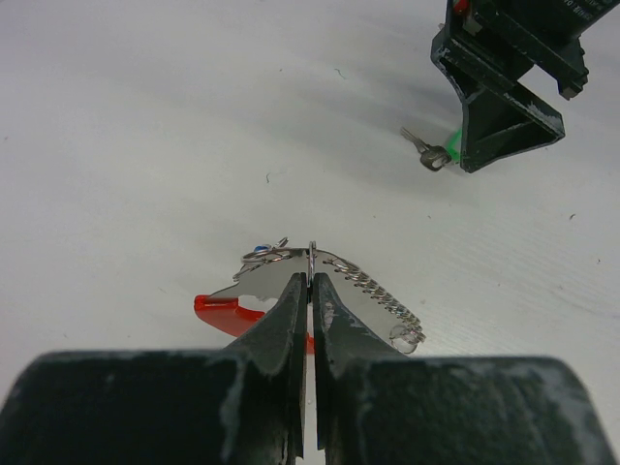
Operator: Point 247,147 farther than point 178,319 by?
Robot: 6.2 centimetres
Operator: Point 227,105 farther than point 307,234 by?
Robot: 5.8 centimetres
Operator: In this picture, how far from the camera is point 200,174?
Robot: 32.1 centimetres
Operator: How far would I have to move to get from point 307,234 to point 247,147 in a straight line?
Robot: 10.0 centimetres
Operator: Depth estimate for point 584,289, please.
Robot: 27.4 centimetres
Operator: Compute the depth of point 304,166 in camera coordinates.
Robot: 32.3 centimetres
